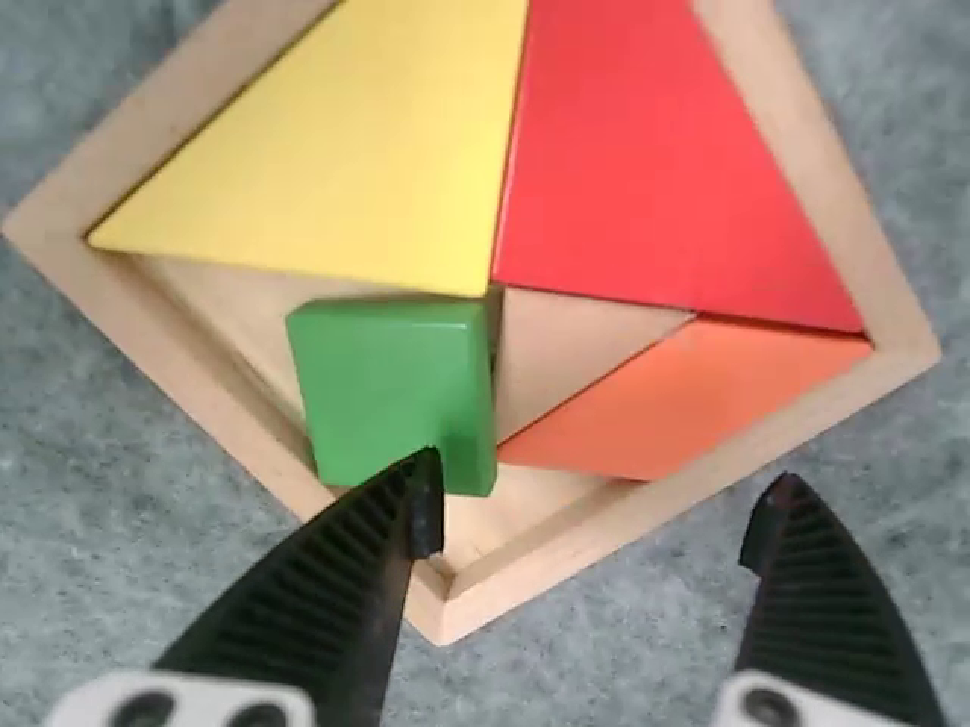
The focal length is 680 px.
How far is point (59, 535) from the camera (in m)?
0.155
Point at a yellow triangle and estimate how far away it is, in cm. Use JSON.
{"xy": [350, 152], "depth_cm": 11.7}
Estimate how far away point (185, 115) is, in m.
0.115
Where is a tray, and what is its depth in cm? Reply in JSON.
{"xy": [682, 479], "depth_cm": 14.1}
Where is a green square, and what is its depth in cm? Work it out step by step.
Pixel: (397, 386)
Opposite edges: (302, 399), (493, 395)
Size in pixels = √((493 − 302)² + (399 − 395)²) = 191 px
Real size ≈ 3.7 cm
Distance = focal length × real size / size in pixels = 680 × 3.7 / 191 = 13.2 cm
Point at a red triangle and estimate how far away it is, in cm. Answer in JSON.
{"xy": [652, 152], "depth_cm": 11.7}
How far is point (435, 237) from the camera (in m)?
0.121
